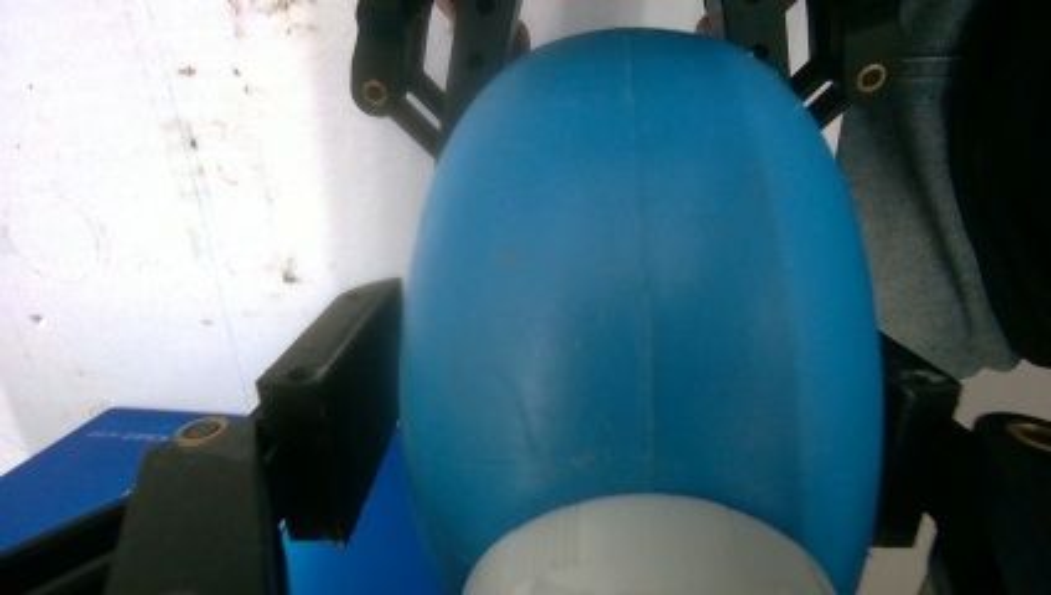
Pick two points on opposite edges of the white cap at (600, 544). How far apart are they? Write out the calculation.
Physical size ≈ 3.2 cm
Opposite edges: (494, 544), (796, 544)
Apparent size = 796 − 494 = 302 px
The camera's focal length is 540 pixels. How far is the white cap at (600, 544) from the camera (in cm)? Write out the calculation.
Distance = focal length × physical size / apparent size = 540 × 3.2 / 302 = 5.7 cm
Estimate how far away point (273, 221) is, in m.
0.262
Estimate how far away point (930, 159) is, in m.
0.309
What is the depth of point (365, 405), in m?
0.084
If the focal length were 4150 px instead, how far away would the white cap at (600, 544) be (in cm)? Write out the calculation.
Distance = focal length × physical size / apparent size = 4150 × 3.2 / 302 = 44.0 cm
